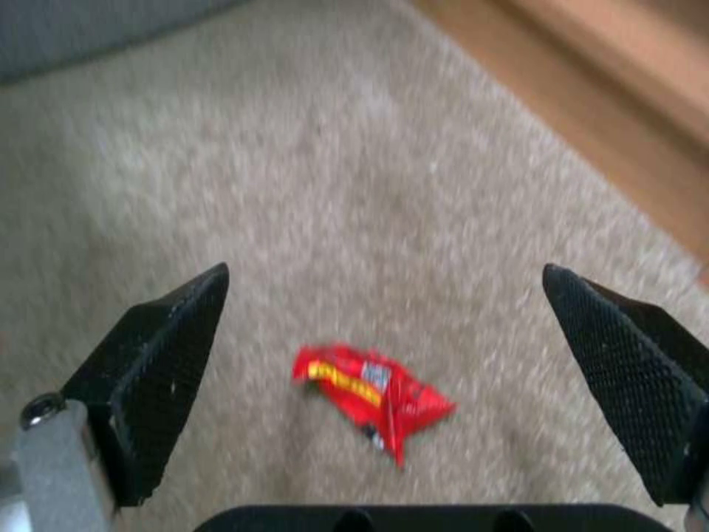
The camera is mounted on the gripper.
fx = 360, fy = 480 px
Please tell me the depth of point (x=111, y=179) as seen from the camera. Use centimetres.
24.6cm
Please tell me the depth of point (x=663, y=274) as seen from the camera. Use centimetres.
25.7cm
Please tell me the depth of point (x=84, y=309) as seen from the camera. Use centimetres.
20.3cm
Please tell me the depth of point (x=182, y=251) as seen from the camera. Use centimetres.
22.6cm
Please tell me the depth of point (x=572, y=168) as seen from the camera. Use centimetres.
30.1cm
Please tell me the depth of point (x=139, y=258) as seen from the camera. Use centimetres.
22.1cm
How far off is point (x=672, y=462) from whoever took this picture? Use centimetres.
7.3cm
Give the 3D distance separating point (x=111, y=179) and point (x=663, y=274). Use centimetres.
39.1cm
